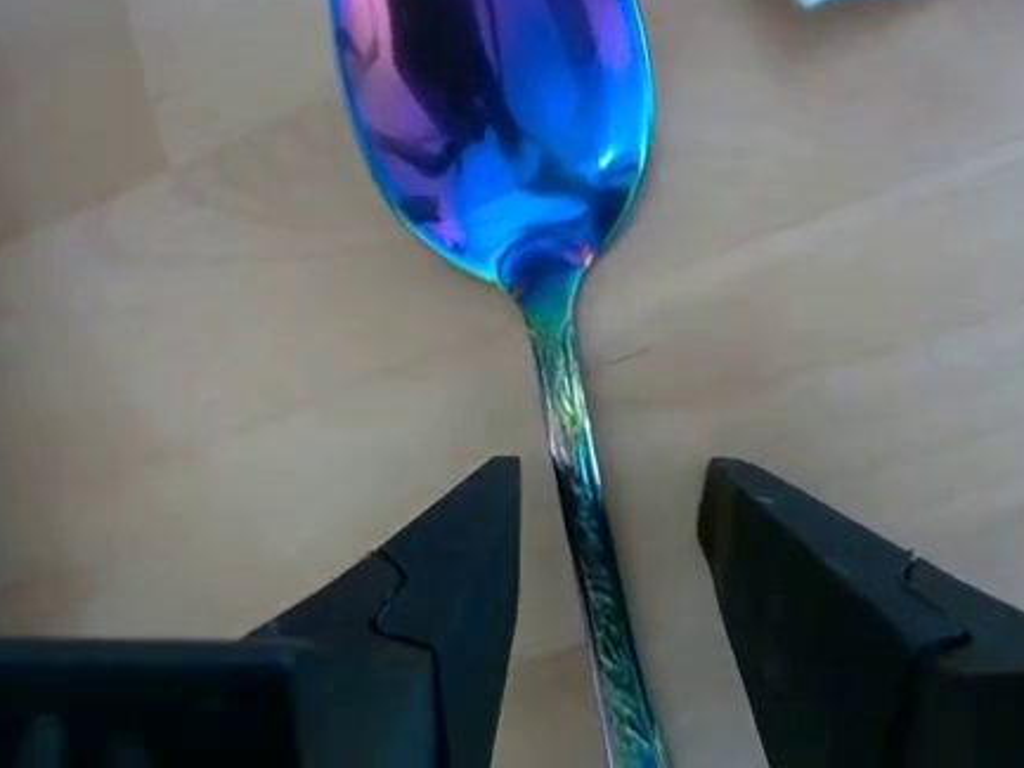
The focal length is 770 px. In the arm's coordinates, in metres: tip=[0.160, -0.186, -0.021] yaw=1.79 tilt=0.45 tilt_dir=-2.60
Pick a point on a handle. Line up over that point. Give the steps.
Handle: pixel (582, 556)
Where the gripper would land: (600, 484)
Offset right in the picture ≈ -0.002 m
Offset up in the picture ≈ -0.009 m
Picture right, in the arm's axes = (cos(yaw), sin(yaw)) = (cos(1.79), sin(1.79)) = (-0.217, 0.976)
Picture up, in the arm's axes = (-sin(yaw), cos(yaw)) = (-0.976, -0.217)
Move = offset right · picture right + offset up · picture up = -0.002 · (-0.217, 0.976) + (-0.009) · (-0.976, -0.217) = (0.009, 0.000) m
Target = tip + move = (0.160, -0.186) + (0.009, 0.000) = (0.169, -0.186) m
Distance to move = √(0.009² + 0.000²) = 0.009 m
Lined up to begin with (within 0.02 m)? 0.009 < 0.02, so yes
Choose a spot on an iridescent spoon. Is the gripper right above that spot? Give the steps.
Iridescent spoon: pixel (488, 83)
Where the gripper would land: (600, 484)
Offset right in the picture ≈ -0.013 m
Offset up in the picture ≈ 0.055 m
Picture right, in the arm's axes = (cos(yaw), sin(yaw)) = (cos(1.79), sin(1.79)) = (-0.217, 0.976)
Picture up, in the arm's axes = (-sin(yaw), cos(yaw)) = (-0.976, -0.217)
Move = offset right · picture right + offset up · picture up = -0.013 · (-0.217, 0.976) + 0.055 · (-0.976, -0.217) = (-0.051, -0.025) m
Target = tip + move = (0.160, -0.186) + (-0.051, -0.025) = (0.109, -0.211) m
Distance to move = √((-0.051)² + (-0.025)²) = 0.057 m
Lined up (within 0.02 m)? 0.057 ≥ 0.02, so no
